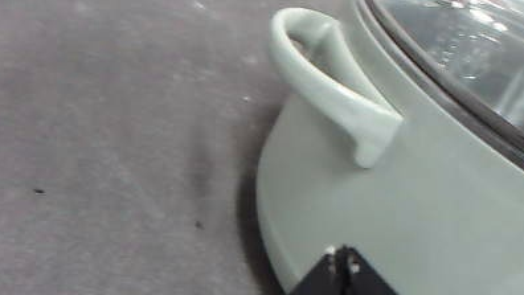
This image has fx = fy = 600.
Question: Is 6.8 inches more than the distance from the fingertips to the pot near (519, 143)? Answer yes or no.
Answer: Yes.

